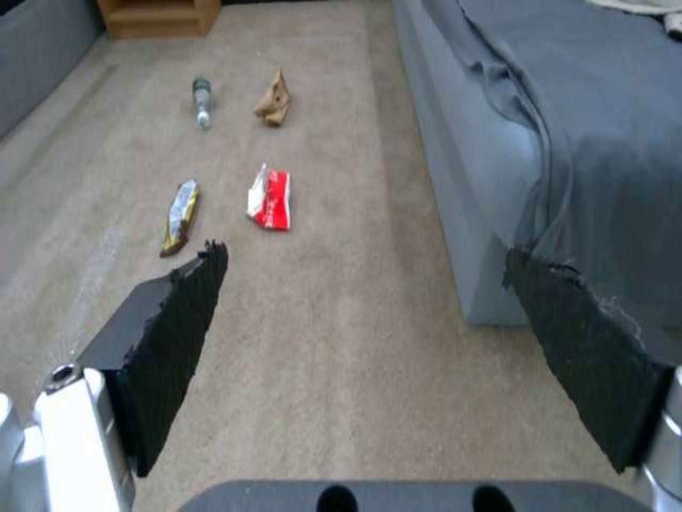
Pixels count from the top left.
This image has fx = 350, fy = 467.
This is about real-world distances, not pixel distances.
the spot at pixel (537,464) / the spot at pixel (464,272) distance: 25 centimetres
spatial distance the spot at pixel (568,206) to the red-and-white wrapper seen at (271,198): 61 centimetres
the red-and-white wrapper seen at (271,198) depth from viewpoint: 82 centimetres
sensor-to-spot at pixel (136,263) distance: 74 centimetres
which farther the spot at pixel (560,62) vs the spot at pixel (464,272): The spot at pixel (464,272)
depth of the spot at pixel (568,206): 40 centimetres
